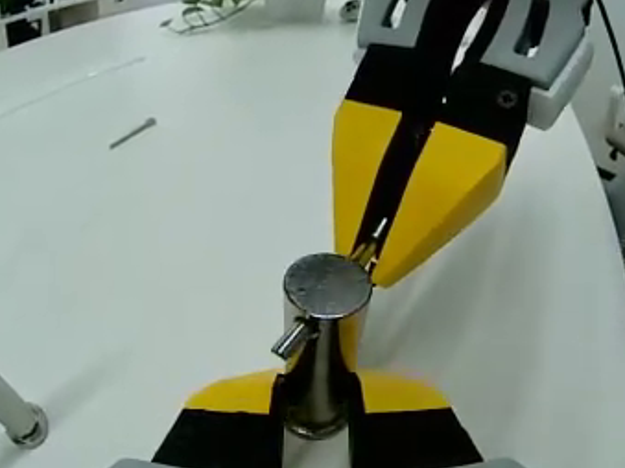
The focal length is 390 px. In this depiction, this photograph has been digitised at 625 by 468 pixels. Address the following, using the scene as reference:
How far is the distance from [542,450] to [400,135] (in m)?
0.12

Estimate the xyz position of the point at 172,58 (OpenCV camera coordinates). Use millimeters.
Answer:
(-196, -242, 479)

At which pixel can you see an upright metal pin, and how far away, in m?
(321, 339), 0.085 m

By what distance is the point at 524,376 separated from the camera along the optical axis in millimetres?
135

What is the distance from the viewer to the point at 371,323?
0.16m

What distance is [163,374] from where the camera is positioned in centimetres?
13.1

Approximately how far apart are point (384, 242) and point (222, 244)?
0.352 ft

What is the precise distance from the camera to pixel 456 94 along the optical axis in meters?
0.10

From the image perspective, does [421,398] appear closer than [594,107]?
Yes

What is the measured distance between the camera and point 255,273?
0.18 m

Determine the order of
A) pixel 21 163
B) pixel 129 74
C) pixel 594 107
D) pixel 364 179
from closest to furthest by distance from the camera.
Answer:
pixel 364 179
pixel 21 163
pixel 129 74
pixel 594 107

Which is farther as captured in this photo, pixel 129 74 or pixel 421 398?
pixel 129 74

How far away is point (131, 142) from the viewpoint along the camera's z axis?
10.67 inches

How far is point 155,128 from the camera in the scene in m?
0.29

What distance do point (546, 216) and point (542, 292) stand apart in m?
0.08

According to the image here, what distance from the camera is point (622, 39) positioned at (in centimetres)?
149.7

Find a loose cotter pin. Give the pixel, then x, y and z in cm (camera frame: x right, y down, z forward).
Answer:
(135, 133), at (-14.2, -7.8, 28.3)

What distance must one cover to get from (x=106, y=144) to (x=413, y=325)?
25.4 cm

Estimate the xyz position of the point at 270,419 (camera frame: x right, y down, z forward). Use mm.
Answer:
(-10, 43, 83)
